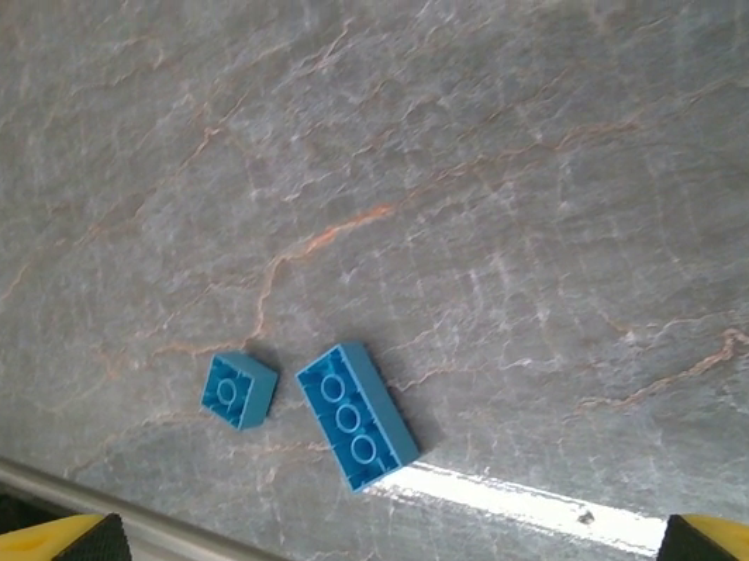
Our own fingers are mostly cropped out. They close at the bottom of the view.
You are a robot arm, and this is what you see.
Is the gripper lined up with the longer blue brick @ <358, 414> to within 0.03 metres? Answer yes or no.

No

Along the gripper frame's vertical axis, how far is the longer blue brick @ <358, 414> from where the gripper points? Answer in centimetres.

Shift 7.2 centimetres down.

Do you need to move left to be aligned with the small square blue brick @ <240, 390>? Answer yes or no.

Yes

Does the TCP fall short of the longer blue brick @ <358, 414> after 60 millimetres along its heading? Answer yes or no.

Yes

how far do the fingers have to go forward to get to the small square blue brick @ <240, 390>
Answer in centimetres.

Still 18.1 centimetres.

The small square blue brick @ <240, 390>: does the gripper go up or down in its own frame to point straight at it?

You'd move down.

